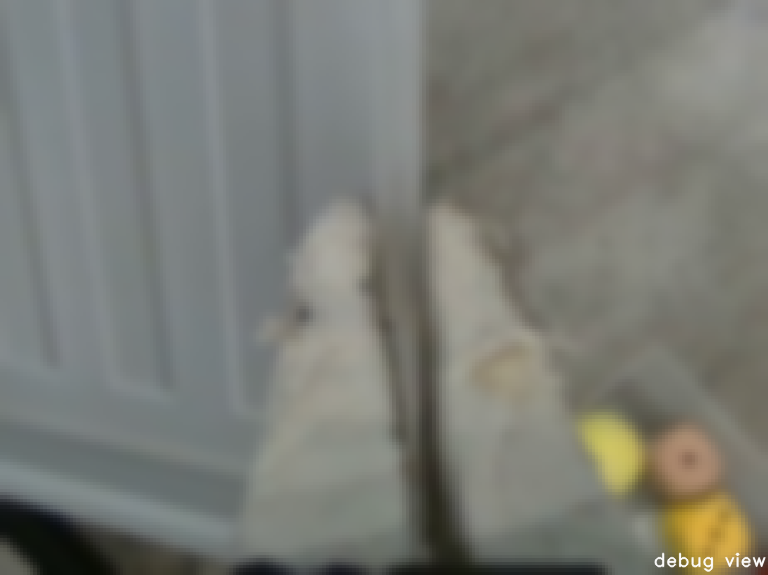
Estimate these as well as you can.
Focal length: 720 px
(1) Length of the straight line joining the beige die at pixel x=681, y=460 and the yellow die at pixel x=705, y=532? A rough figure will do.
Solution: They're about 5 centimeters apart.
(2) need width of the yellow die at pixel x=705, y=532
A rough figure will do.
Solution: That'd be about 6 centimeters.
